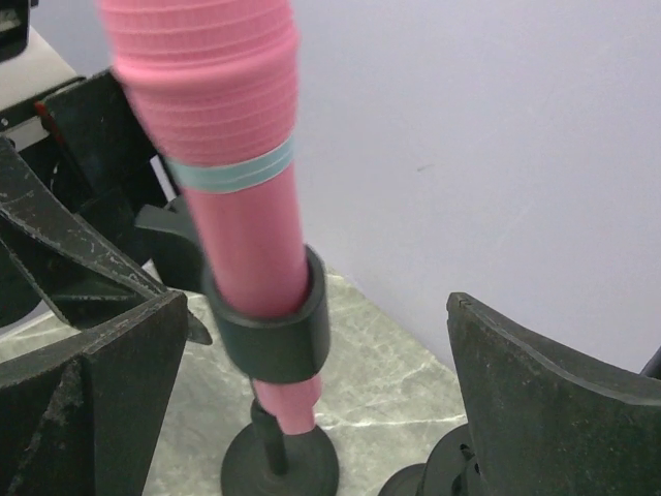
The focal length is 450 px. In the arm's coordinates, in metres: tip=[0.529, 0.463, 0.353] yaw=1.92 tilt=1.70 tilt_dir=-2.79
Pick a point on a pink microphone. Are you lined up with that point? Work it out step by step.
Pink microphone: at (203, 52)
Going straight down, the gripper lands at: (315, 341)
Error right in the picture ≈ -0.025 m
Error up in the picture ≈ 0.005 m
Picture right, in the arm's axes = (cos(yaw), sin(yaw)) = (cos(1.92), sin(1.92)) = (-0.342, 0.940)
Picture up, in the arm's axes = (-sin(yaw), cos(yaw)) = (-0.940, -0.342)
Move = error right · picture right + error up · picture up = -0.025 · (-0.342, 0.940) + 0.005 · (-0.940, -0.342) = (0.004, -0.025) m
Target = tip + move = (0.529, 0.463) + (0.004, -0.025) = (0.533, 0.438) m
Distance to move = √(0.004² + (-0.025)²) = 0.025 m
Lined up (within 0.02 m)? 0.025 ≥ 0.02, so no
